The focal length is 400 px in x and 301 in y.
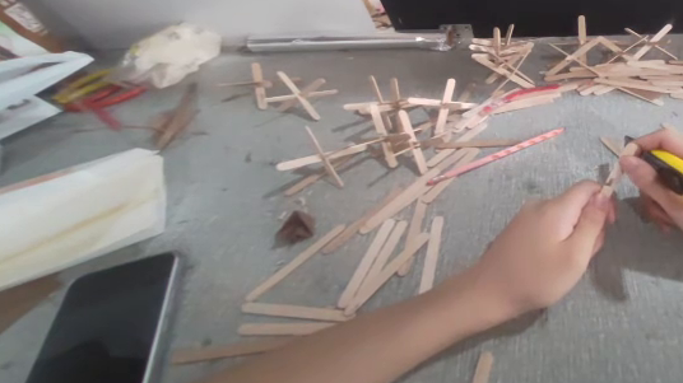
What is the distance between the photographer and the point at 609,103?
0.393m

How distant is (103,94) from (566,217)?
2.287 ft

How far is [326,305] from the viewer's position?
40.1 centimetres

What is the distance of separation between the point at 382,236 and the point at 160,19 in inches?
22.41

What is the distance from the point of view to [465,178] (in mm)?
414

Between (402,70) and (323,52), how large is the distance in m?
0.152

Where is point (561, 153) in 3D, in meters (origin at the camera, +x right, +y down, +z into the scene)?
(0.209, -0.039, 0.383)

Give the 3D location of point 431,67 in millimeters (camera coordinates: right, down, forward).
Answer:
(101, -218, 544)

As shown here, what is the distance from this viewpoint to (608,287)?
30.3 centimetres

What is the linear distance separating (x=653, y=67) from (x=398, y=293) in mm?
427

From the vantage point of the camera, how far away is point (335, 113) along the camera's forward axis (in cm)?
54.6

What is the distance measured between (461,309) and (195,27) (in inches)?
25.11

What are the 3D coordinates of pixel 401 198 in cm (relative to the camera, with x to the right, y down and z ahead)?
(5.3, 1.3, 43.1)

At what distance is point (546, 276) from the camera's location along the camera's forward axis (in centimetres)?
27.4

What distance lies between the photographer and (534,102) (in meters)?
0.436

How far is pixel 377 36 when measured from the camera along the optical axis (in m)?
0.585

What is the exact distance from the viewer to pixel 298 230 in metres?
0.447

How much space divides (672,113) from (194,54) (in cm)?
67.7
